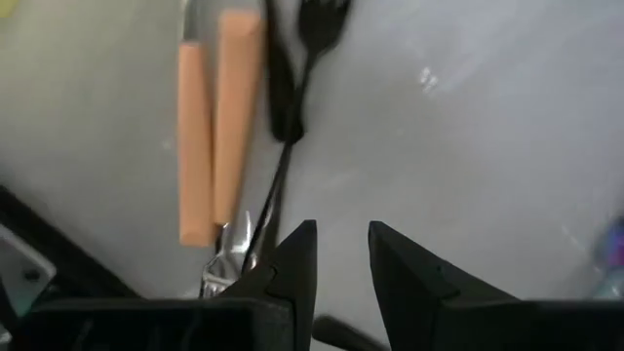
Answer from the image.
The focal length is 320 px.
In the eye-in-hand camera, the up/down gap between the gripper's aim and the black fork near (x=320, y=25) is 7.3 centimetres up.
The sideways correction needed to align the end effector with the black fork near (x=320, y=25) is 0.8 centimetres to the left.
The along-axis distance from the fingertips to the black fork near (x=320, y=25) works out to 7.3 centimetres.
